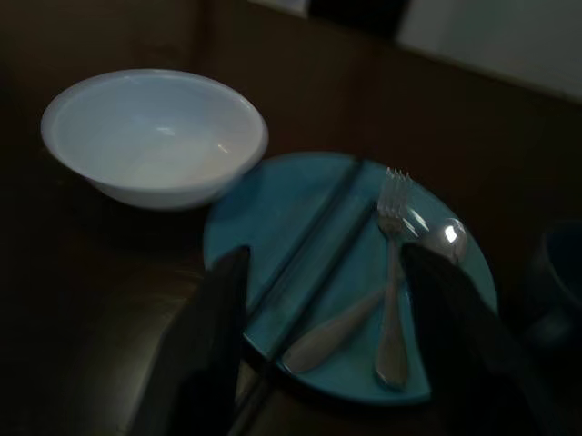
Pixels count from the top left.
Q1. What's the distance from my viewpoint to point (366, 264)? (Unit: cm)
A1. 25.7 cm

Q2. Give the range difference of point (190, 150) relative to the fork seen at (392, 272). (Unit: cm)
A2. 5.0 cm

Q3. At which pixel can you see a spoon, and how far away, in cm?
A3. (365, 309), 22.7 cm

Q4. Camera-to-point (175, 153) range? (Unit: cm)
A4. 29.9 cm

Q5. Point to the round blue plate, then give the depth in cm.
A5. (300, 272), 24.3 cm

